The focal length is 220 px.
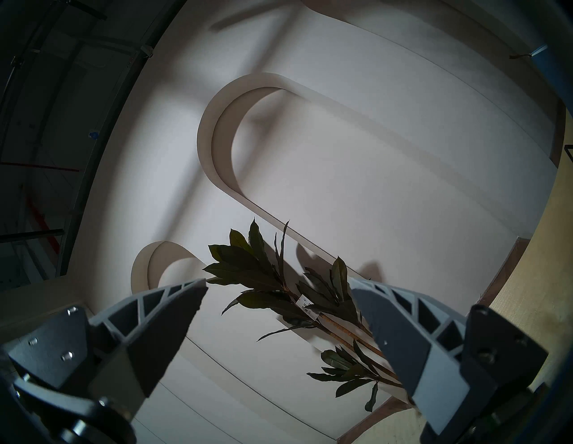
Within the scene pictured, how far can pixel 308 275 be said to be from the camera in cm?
110.6

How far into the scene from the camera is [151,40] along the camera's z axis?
149.0 cm

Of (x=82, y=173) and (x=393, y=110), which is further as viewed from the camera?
(x=82, y=173)

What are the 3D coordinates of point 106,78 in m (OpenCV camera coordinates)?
(-1.447, -1.180, 1.471)

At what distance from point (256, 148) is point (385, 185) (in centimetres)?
89.0

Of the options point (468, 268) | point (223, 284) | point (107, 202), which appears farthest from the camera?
point (107, 202)

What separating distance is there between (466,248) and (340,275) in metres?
0.850

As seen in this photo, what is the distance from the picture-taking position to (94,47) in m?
1.368

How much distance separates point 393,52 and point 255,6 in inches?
39.11

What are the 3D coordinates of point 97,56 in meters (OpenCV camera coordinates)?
(-1.518, -1.359, 1.357)

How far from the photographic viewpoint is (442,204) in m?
1.219

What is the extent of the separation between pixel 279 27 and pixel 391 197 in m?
1.295

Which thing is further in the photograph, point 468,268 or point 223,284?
point 468,268

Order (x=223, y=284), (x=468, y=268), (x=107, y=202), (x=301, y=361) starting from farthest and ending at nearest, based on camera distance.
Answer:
1. (x=107, y=202)
2. (x=301, y=361)
3. (x=468, y=268)
4. (x=223, y=284)

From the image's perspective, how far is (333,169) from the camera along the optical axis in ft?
4.525

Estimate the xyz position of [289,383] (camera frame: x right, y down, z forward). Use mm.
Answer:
(65, 1235, 1516)

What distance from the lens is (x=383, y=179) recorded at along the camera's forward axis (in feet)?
4.278

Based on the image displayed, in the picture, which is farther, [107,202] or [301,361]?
[107,202]

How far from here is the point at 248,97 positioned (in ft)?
4.915

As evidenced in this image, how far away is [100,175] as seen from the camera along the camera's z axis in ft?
5.482

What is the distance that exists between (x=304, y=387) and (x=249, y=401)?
439 millimetres

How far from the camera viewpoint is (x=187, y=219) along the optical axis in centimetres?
145.5

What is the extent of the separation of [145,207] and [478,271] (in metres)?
2.324
